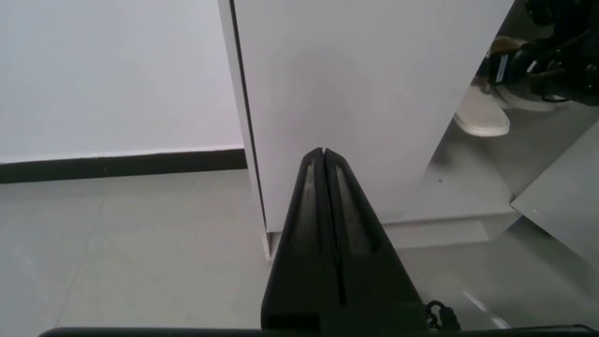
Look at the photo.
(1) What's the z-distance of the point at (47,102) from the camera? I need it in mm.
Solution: The point at (47,102) sits about 631 mm away.
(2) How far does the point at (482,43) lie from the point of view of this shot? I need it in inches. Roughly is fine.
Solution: That's 12 in.
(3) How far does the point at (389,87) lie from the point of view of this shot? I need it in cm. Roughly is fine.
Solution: About 33 cm from the camera.
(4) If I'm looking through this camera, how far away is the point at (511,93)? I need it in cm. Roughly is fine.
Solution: I'd estimate 43 cm.
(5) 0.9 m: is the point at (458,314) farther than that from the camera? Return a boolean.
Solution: false
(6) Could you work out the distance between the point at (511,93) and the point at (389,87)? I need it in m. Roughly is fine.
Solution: Around 0.23 m, point to point.
